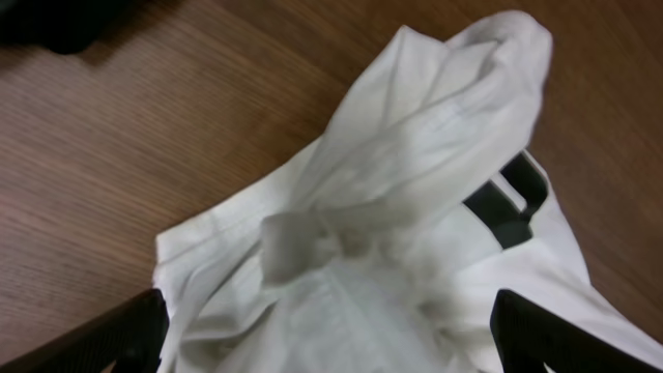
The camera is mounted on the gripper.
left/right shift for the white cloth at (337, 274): right 0.003 meters
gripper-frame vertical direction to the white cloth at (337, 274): down
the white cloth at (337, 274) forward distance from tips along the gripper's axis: 0.073 meters
